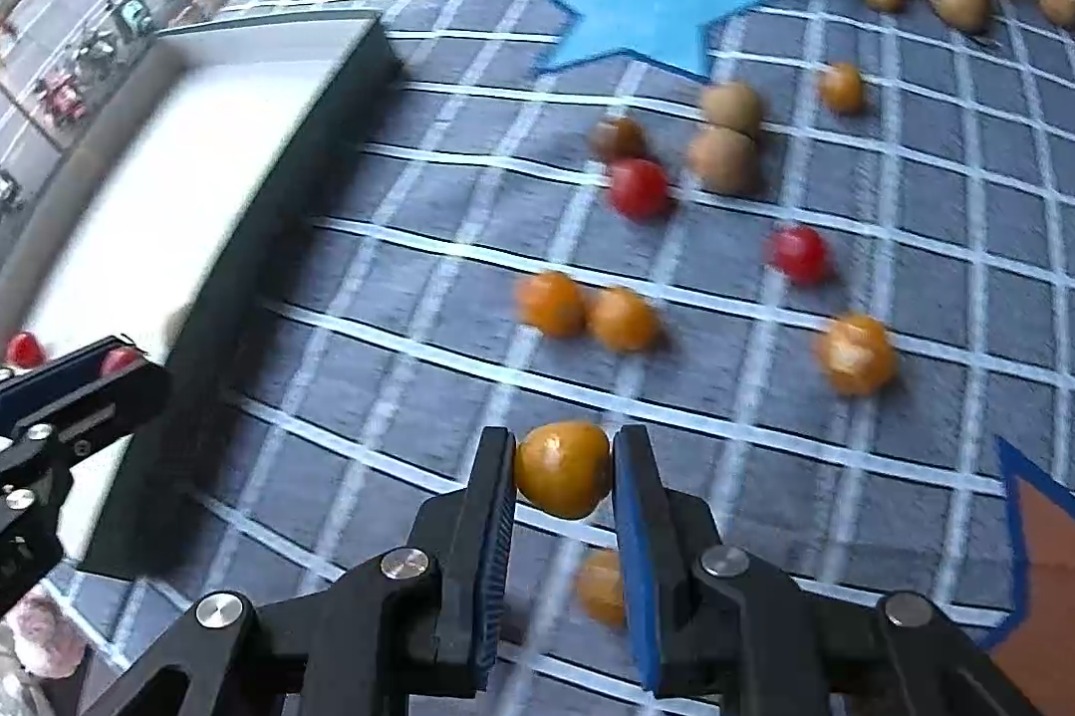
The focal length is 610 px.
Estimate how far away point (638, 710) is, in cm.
14.6
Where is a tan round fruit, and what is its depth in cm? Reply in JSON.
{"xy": [732, 105], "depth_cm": 22.1}
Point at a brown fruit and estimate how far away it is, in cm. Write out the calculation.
Location: (721, 158)
Edges: (723, 128), (723, 194)
Size in pixels = 194 - 128 = 66 px
Physical size ~ 2.4 cm
Distance from the camera = focal length * physical size / size in pixels = 610 * 2.4 / 66 = 22.2 cm
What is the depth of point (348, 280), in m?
0.238
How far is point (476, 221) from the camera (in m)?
0.241
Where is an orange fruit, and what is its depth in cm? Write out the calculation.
Location: (550, 302)
Edges: (516, 303), (584, 303)
Size in pixels = 584 - 516 = 68 px
Physical size ~ 2.2 cm
Distance from the camera = focal length * physical size / size in pixels = 610 * 2.2 / 68 = 19.7 cm
